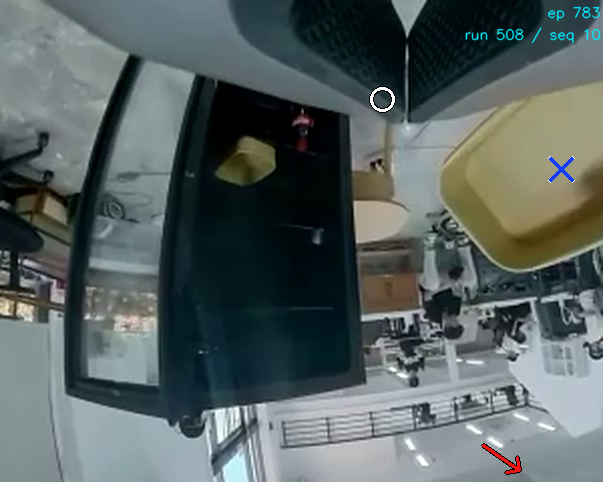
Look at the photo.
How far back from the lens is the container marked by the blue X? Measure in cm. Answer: 17.4 centimetres
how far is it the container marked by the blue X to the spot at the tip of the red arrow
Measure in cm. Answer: 394.3 centimetres
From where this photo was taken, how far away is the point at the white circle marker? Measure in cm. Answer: 9.1 centimetres
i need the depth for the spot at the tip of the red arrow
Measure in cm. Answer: 222.6 centimetres
